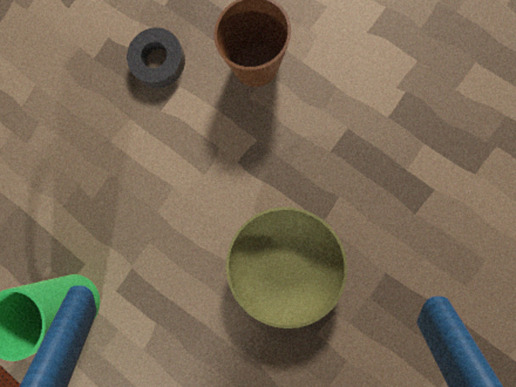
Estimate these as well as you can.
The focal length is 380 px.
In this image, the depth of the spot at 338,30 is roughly 45.6 centimetres.
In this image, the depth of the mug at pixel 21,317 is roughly 38.9 centimetres.
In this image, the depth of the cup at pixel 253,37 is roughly 44.5 centimetres.
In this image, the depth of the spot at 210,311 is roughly 43.4 centimetres.
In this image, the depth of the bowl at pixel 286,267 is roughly 43.0 centimetres.
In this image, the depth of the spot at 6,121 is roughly 46.8 centimetres.
